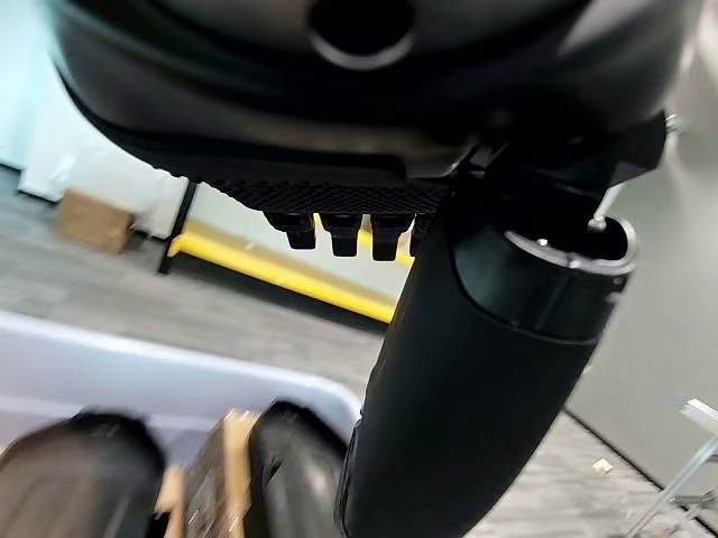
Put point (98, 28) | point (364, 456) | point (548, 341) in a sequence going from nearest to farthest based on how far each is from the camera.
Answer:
1. point (98, 28)
2. point (548, 341)
3. point (364, 456)

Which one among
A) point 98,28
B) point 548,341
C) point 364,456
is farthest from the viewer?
point 364,456

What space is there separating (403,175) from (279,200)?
0.034m

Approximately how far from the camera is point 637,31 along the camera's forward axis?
0.136ft

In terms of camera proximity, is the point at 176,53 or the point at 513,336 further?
the point at 513,336

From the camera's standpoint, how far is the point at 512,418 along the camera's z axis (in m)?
0.073

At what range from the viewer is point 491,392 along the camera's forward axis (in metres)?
0.071

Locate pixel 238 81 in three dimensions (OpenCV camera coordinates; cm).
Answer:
(-1.9, -2.8, 4.8)

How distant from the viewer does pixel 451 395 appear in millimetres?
73

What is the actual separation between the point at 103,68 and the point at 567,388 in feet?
0.321

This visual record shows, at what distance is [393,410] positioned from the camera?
0.083m

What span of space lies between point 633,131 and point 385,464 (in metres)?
0.088

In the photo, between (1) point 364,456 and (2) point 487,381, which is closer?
(2) point 487,381

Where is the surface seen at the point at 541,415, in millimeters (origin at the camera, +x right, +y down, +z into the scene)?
(36, 29, 74)

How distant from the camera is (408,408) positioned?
79mm

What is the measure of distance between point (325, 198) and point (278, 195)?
1.1 cm

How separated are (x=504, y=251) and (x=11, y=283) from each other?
1.768 meters

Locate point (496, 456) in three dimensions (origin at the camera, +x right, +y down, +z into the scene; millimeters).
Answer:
(27, 39, 77)

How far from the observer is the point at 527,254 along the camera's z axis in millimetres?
61

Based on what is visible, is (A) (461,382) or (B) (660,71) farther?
(A) (461,382)

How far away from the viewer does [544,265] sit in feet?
0.200

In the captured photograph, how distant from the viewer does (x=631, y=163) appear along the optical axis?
2.46 inches

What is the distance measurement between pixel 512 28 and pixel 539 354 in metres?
0.054
